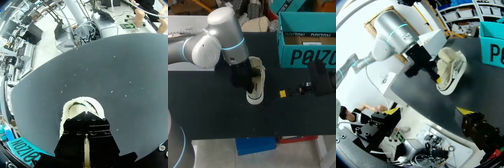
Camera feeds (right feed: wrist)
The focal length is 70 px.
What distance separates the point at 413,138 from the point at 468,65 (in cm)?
134.4

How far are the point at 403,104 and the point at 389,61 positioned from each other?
0.961 metres

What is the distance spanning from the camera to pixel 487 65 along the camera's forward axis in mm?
248

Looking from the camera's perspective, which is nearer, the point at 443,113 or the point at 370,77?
the point at 443,113

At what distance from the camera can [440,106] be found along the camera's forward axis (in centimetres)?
31.7

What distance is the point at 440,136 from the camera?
2.421 ft

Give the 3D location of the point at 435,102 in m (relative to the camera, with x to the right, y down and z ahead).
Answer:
(0.072, 0.087, 0.347)

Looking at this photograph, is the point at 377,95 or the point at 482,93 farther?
the point at 377,95

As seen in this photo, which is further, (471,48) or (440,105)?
(471,48)

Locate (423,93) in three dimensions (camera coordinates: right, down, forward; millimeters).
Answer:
(21, 55, 422)

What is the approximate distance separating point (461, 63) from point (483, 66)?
0.122 meters

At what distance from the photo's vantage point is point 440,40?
0.532 metres

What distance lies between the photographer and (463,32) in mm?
1625

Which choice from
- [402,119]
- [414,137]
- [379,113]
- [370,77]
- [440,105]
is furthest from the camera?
[402,119]

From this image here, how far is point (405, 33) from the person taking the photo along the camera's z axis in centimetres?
19.4

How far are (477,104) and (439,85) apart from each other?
192 millimetres

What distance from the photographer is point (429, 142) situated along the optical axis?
2.404 ft

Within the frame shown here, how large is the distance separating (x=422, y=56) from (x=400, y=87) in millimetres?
435

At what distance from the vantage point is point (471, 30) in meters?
1.072

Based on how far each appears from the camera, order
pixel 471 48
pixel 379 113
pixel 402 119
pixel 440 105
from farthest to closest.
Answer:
pixel 402 119 → pixel 471 48 → pixel 440 105 → pixel 379 113

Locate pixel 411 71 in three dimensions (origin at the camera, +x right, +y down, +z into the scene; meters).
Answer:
(-0.029, -0.043, 0.248)

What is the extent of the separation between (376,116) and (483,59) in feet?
1.424

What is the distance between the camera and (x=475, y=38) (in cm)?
38.3
